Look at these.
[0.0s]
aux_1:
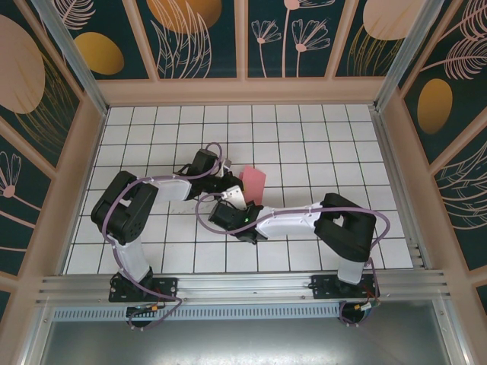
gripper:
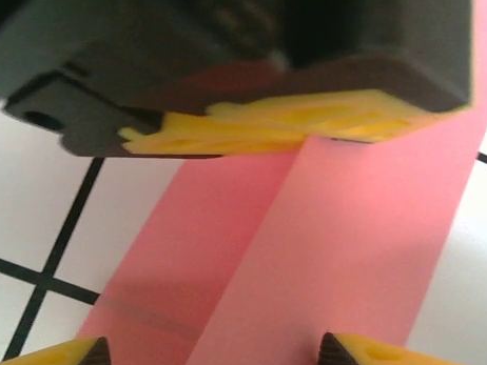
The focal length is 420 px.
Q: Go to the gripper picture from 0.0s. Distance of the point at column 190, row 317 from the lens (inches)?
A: 5.0
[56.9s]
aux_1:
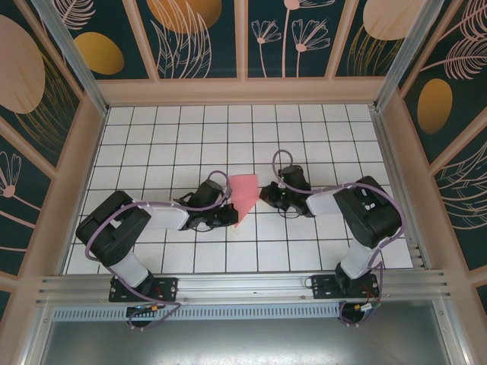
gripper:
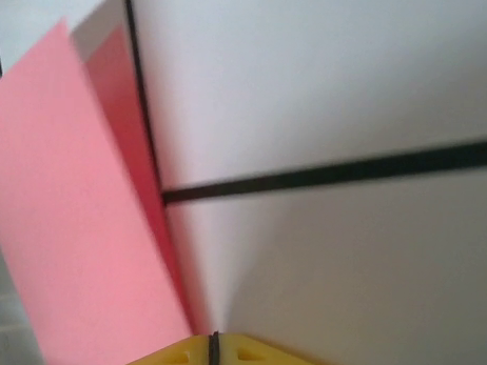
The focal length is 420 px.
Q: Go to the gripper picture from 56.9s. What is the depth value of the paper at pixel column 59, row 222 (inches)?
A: 5.1
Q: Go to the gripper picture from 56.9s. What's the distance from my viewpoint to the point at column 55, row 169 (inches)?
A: 4.9
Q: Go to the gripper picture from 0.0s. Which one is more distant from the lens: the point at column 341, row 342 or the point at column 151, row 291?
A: point at column 151, row 291
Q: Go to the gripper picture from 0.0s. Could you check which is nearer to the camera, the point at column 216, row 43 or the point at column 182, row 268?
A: point at column 216, row 43
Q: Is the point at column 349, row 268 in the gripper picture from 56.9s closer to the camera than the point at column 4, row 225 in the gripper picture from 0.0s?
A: Yes
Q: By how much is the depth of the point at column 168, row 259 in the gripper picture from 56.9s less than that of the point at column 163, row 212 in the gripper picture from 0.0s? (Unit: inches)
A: 1.1
